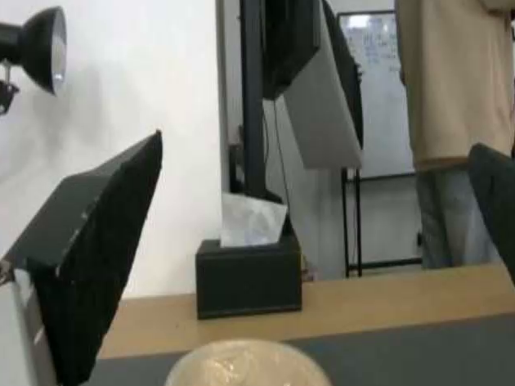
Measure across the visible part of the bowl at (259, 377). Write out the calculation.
True size ≈ 15.8 cm
Edge pixels: (167, 377), (328, 377)
Size in the image = 328 − 167 = 161 px
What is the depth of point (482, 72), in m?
1.315
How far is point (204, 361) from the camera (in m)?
0.434
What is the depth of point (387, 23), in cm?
297.4
